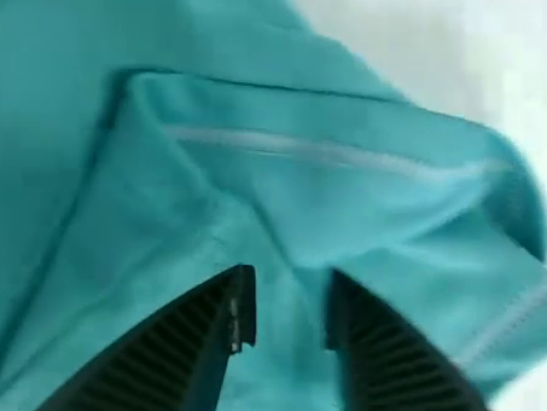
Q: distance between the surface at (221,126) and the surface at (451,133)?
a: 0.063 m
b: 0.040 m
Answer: a
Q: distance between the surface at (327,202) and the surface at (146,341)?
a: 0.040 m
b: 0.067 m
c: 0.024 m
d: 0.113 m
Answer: b
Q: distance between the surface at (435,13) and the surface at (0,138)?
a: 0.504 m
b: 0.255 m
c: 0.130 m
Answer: c
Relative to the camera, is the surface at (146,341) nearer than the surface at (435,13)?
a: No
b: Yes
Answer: b
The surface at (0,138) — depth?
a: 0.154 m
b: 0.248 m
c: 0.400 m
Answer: a
